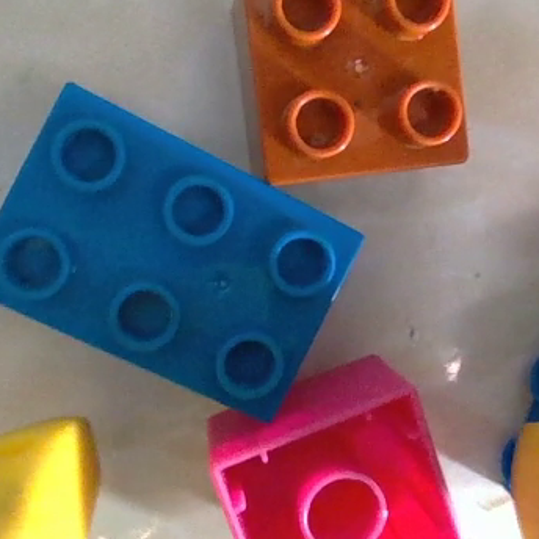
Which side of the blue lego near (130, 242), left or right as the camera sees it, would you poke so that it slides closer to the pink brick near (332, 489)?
left
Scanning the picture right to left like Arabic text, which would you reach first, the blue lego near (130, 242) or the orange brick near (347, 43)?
the orange brick
